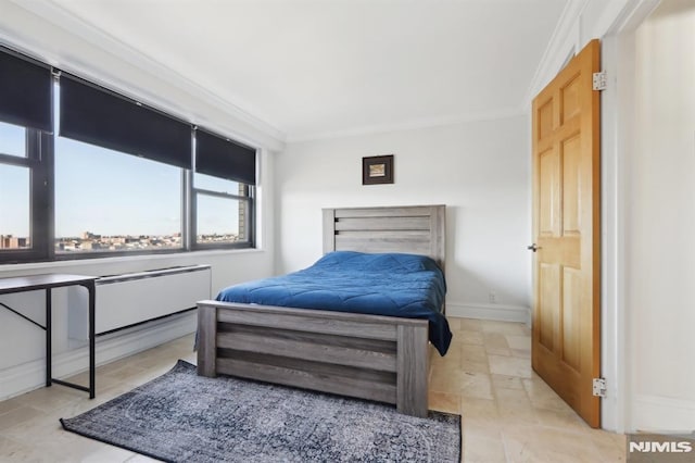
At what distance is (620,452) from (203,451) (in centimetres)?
179

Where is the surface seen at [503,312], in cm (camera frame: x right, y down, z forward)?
(168, 87, 342)

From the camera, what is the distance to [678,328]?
1.52 metres

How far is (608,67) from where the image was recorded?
1502 millimetres

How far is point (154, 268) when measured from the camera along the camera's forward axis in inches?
106

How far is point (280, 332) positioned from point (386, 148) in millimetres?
2683

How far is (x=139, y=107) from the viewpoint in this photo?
2.54 meters

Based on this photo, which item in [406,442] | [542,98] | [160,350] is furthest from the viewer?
[160,350]

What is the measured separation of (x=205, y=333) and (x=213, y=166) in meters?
1.97

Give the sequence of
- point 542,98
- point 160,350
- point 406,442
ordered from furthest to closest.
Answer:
point 160,350 → point 542,98 → point 406,442

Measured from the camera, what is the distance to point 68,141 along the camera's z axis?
2209 millimetres

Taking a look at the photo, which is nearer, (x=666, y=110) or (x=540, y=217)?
(x=666, y=110)

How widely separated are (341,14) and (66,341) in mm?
2746

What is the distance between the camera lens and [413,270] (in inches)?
120

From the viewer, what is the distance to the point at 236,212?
3957 millimetres

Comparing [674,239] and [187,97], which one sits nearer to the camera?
[674,239]

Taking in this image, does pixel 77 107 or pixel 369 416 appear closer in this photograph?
pixel 369 416

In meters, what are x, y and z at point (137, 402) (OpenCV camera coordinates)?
(-1.16, 0.95, 1.75)

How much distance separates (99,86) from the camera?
2256 mm

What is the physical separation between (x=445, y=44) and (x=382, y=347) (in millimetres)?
2050

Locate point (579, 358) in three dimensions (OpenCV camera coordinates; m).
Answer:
(1.22, 0.67, 1.67)

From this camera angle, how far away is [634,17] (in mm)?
1361

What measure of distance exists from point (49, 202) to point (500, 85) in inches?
141
